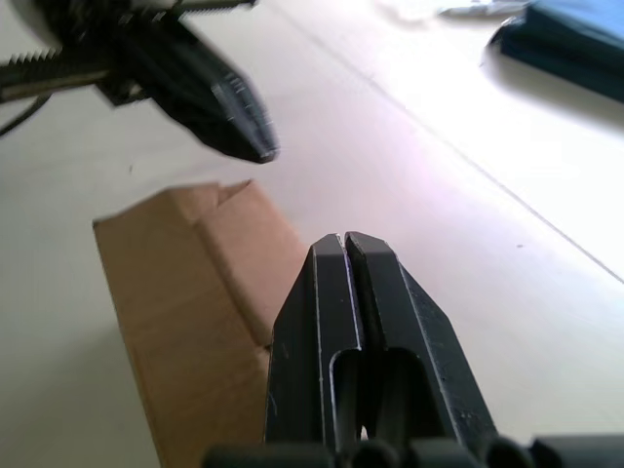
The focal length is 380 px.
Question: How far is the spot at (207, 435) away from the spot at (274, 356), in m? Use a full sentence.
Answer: In the real scene, the spot at (207, 435) and the spot at (274, 356) are separated by 0.047 meters, point to point.

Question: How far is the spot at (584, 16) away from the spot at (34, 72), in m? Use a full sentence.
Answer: In the real scene, the spot at (584, 16) and the spot at (34, 72) are separated by 0.478 meters, point to point.

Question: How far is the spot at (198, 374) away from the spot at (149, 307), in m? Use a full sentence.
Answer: In the real scene, the spot at (198, 374) and the spot at (149, 307) are separated by 0.032 meters, point to point.

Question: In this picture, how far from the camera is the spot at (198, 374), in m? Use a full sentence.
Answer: Along the camera's viewing axis, the spot at (198, 374) is 0.103 meters out.

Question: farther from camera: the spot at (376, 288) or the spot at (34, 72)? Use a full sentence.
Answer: Comparing the spot at (34, 72) and the spot at (376, 288), the more distant object is the spot at (34, 72).

